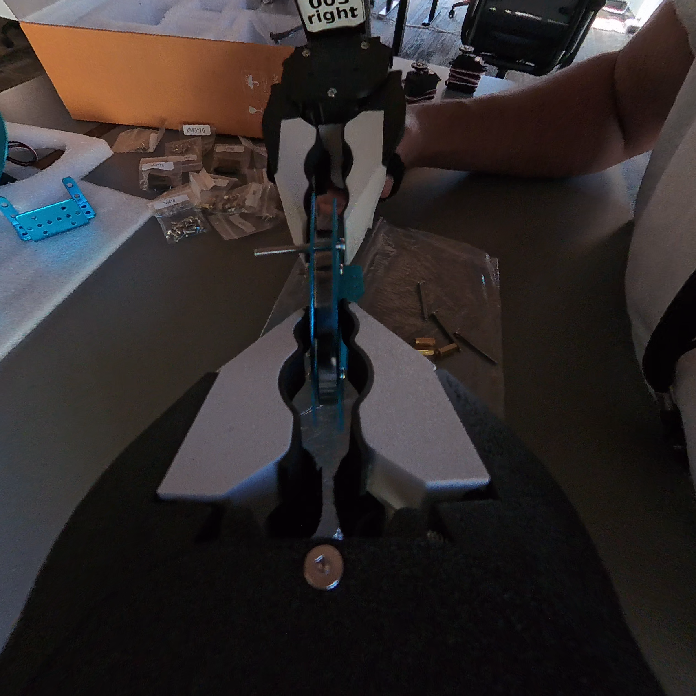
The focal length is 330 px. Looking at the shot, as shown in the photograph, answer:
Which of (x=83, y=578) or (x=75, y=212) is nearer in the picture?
(x=83, y=578)

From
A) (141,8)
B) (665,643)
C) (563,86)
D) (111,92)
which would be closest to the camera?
(665,643)

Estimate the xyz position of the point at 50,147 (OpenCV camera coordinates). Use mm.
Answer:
(-306, -206, 315)

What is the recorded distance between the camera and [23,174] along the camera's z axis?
294mm

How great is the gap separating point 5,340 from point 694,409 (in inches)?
17.51

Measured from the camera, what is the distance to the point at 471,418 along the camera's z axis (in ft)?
0.27

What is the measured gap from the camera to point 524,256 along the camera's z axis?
313mm

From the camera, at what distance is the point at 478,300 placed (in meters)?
0.28

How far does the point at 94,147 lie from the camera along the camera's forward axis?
0.995 ft

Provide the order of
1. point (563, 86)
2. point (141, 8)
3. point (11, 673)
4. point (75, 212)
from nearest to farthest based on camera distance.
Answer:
point (11, 673) < point (75, 212) < point (563, 86) < point (141, 8)

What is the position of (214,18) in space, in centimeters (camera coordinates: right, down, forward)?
(-16.8, -41.2, 39.0)

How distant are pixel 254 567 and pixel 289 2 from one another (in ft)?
2.01

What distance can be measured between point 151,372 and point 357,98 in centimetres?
22.2

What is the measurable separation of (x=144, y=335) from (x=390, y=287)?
19.1 cm

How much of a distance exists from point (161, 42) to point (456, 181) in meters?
0.33

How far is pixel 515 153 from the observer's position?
0.33 m

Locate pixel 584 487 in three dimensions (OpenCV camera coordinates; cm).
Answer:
(14.0, 8.3, 20.6)

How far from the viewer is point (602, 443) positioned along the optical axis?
0.731 feet

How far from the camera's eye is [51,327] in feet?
0.72

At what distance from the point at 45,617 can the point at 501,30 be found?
2.46 metres

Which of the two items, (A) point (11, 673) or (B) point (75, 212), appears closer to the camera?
(A) point (11, 673)

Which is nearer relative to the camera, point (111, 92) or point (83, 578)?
point (83, 578)

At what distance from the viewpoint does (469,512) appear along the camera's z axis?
0.06 meters
